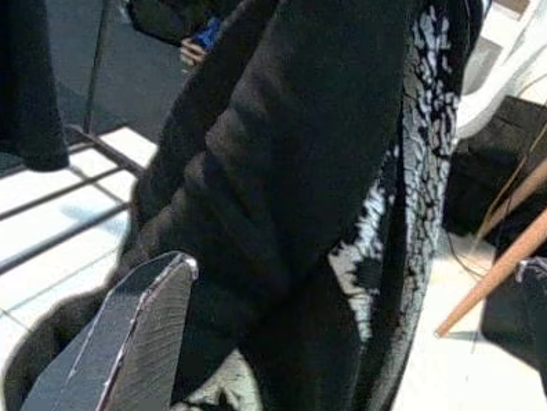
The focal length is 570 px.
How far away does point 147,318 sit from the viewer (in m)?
0.086

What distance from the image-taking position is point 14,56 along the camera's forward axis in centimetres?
57.0

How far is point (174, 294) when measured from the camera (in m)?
0.100

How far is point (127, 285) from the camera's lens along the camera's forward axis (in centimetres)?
9.3

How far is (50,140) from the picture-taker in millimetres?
629

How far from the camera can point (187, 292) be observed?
0.363 ft

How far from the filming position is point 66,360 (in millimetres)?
78

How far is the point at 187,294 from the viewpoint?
4.46 inches
